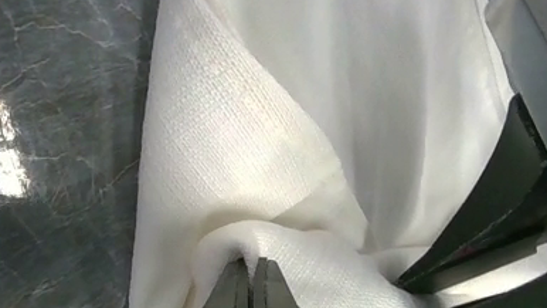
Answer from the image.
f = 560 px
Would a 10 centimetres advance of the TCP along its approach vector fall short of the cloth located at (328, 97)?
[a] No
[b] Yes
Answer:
a
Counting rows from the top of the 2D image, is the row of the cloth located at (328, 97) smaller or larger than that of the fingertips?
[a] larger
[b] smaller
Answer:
b
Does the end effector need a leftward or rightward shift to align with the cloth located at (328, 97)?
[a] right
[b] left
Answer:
a
